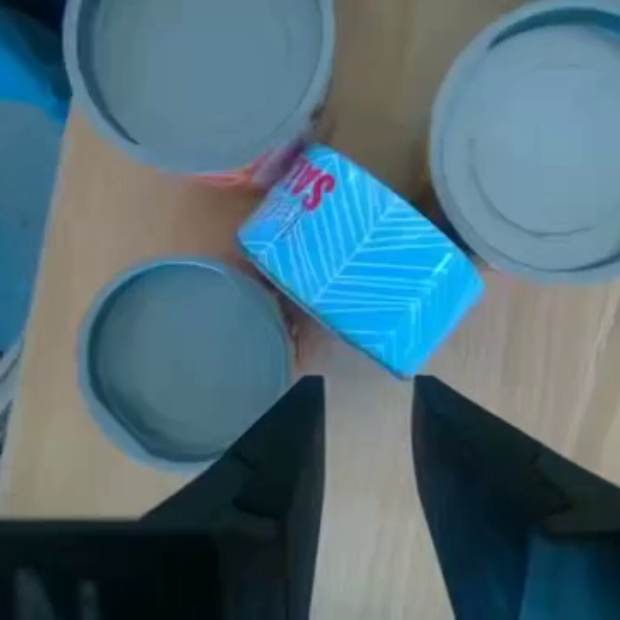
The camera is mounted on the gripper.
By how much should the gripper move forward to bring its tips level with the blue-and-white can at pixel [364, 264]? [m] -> Looks like 0.032 metres.
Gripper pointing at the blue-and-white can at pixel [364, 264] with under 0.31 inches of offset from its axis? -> No
